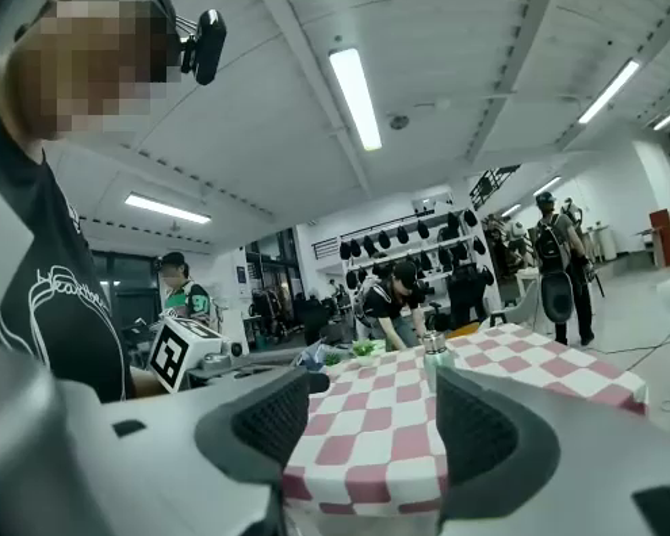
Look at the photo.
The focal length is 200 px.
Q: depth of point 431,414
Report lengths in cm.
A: Roughly 32.4 cm
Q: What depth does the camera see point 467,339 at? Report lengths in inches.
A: Roughly 25.1 in
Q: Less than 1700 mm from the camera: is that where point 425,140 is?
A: No
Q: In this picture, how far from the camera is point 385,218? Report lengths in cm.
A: Roughly 438.9 cm
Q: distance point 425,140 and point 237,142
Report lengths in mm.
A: Roughly 2353 mm
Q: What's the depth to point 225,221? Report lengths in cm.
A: Roughly 357.0 cm
